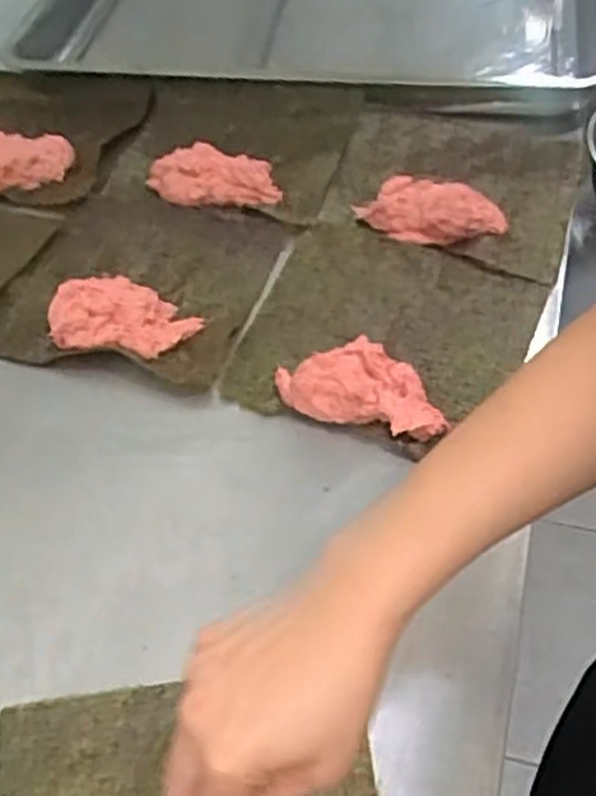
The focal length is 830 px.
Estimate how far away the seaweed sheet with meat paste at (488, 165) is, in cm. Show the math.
Opposite edges: (344, 151), (571, 217)
True size ≈ 20.4 cm
Apparent size = √((571 - 344)² + (217 - 151)²) = 236 px
Depth = focal length · true size / apparent size = 830 · 20.4 / 236 = 71.7 cm
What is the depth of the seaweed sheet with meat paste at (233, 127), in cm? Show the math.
Opposite edges: (107, 190), (361, 100)
True size ≈ 24.7 cm
Apparent size = √((361 - 107)² + (190 - 100)²) = 269 px
Depth = focal length · true size / apparent size = 830 · 24.7 / 269 = 76.2 cm
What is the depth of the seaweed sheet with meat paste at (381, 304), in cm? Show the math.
Opposite edges: (251, 323), (537, 323)
True size ≈ 21.1 cm
Apparent size = 537 - 251 = 286 px
Depth = focal length · true size / apparent size = 830 · 21.1 / 286 = 61.2 cm
